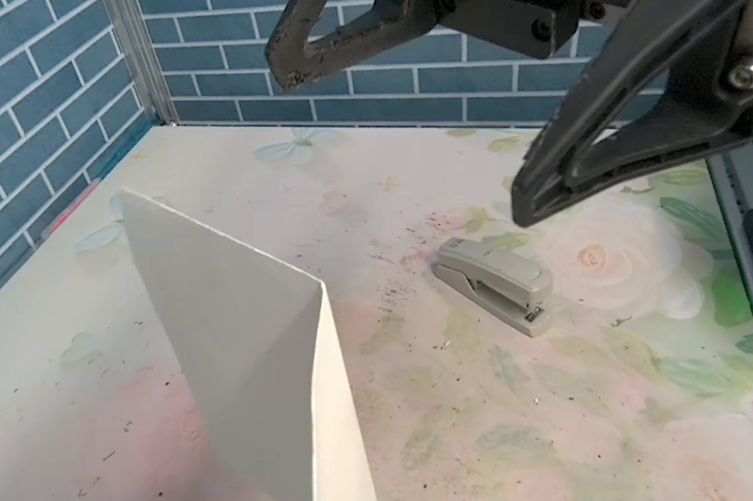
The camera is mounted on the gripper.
### How far is the stapler from me, looking through this camera?
[A] 642 millimeters
[B] 443 millimeters
B

### How long is it, the stapler?
[A] 97 millimeters
[B] 203 millimeters
A

### I need the width of the stapler.
[A] 26 millimeters
[B] 50 millimeters
[C] 96 millimeters
B

